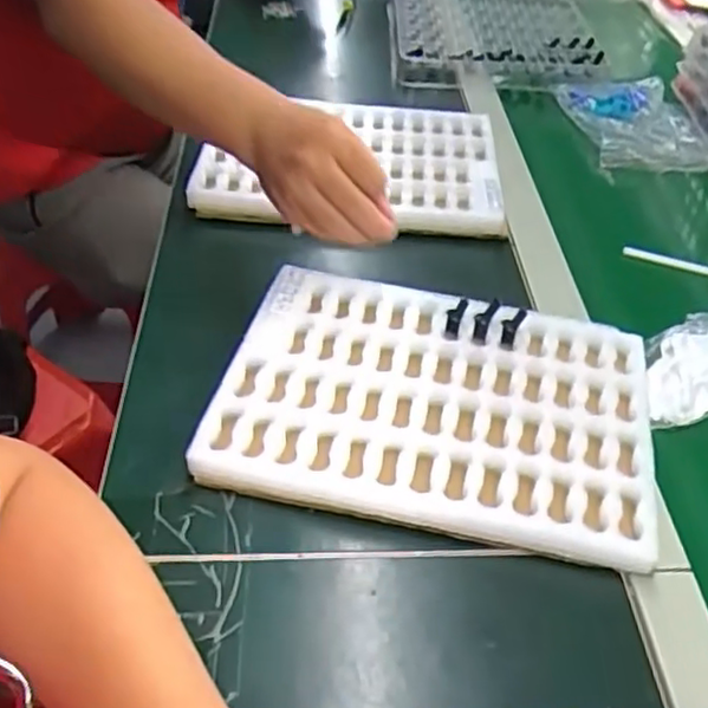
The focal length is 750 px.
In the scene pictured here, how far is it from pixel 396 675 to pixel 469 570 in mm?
73

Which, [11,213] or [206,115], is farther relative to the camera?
[11,213]

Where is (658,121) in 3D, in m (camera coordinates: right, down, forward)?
(0.350, -0.267, 0.845)

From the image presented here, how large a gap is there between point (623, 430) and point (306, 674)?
24.6cm

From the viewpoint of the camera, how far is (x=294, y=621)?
397mm

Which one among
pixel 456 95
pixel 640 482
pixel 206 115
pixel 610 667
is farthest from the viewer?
pixel 456 95

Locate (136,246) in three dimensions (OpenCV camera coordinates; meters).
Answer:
(-0.291, -0.144, 1.020)

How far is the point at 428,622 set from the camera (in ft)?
1.32

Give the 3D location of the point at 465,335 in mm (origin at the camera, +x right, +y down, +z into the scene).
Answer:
(79, -13, 535)

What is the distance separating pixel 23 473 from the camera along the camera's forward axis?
0.38 m

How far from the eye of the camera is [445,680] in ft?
1.25

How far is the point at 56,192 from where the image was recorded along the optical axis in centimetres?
98.8

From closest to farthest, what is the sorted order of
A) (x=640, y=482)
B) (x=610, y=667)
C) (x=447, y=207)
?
(x=610, y=667), (x=640, y=482), (x=447, y=207)

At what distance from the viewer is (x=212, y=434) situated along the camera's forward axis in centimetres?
45.9

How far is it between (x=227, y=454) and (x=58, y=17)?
39.4 cm

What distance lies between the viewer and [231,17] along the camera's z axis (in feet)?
4.23

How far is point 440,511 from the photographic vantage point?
0.43m

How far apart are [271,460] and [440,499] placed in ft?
0.33

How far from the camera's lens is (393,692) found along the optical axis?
0.38 meters

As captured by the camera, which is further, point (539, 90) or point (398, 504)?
point (539, 90)

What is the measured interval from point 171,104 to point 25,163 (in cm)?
46.2

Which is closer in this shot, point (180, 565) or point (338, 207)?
point (180, 565)

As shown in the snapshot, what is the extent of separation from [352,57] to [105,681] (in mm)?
871
